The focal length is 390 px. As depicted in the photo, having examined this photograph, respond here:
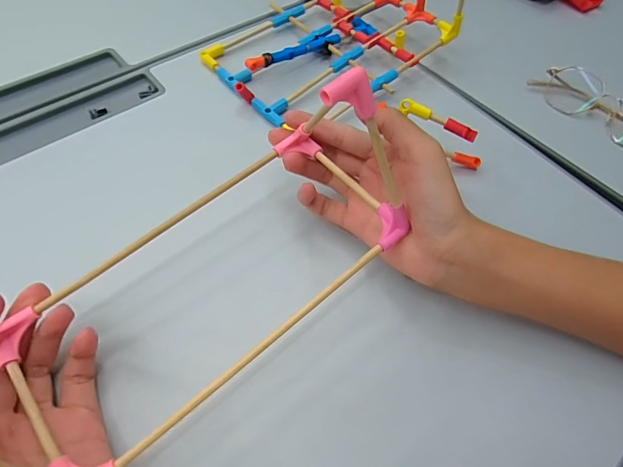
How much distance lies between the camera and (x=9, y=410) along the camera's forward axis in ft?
0.72

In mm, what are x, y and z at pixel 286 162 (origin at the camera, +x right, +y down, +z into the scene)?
(-16, -49, 270)

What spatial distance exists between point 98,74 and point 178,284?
0.815 ft

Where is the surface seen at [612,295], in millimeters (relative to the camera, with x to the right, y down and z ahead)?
(182, 38, 217)

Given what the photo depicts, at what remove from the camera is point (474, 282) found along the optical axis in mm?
233

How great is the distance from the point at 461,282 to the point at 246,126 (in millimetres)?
237

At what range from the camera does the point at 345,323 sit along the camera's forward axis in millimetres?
264

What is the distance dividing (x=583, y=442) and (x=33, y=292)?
340 mm

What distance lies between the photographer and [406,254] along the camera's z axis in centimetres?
24.3

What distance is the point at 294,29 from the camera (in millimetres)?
434

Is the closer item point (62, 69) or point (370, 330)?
point (370, 330)

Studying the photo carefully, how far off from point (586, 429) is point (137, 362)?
11.18 inches

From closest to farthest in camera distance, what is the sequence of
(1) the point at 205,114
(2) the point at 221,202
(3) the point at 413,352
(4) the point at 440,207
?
(4) the point at 440,207, (3) the point at 413,352, (2) the point at 221,202, (1) the point at 205,114

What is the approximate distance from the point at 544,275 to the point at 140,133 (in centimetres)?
34.3

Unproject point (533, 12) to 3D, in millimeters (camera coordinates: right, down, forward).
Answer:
(300, -298, 495)

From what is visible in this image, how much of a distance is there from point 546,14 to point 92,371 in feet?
2.06

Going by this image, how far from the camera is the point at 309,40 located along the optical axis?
0.40 m

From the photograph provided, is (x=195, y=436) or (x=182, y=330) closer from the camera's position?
(x=195, y=436)

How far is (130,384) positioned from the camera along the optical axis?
247mm

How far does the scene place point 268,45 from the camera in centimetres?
42.0

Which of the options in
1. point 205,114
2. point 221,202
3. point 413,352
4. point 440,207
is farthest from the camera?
point 205,114

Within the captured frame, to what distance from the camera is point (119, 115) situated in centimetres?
37.0

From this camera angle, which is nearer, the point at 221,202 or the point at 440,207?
the point at 440,207
